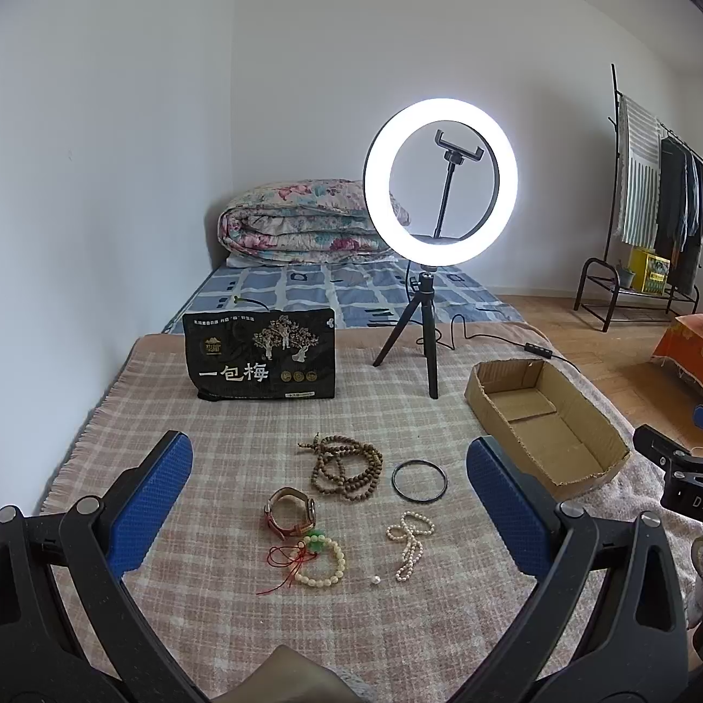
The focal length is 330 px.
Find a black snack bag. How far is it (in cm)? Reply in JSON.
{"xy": [248, 355], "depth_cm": 50.6}
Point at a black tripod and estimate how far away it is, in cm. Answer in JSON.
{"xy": [455, 154], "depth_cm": 38.5}
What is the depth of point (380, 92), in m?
1.354
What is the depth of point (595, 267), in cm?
162.8
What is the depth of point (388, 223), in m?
0.431
